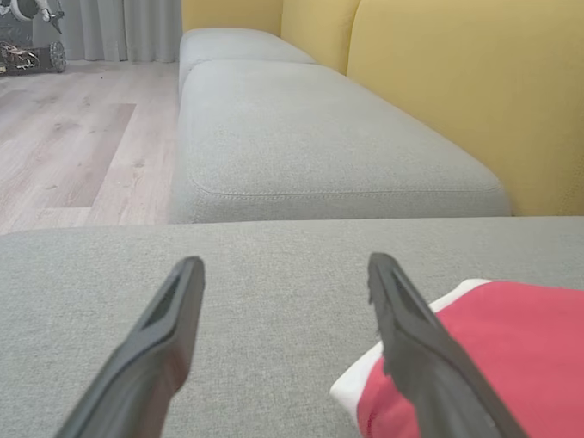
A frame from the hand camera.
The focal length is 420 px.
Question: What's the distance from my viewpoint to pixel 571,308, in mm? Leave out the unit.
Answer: 248

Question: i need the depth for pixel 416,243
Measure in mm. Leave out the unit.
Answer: 431

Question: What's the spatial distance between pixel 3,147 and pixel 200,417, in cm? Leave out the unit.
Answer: 176.0

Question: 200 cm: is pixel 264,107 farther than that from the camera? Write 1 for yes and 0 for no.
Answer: 0

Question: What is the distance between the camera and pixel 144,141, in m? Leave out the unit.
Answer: 1.756

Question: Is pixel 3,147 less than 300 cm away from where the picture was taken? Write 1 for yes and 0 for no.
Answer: 1

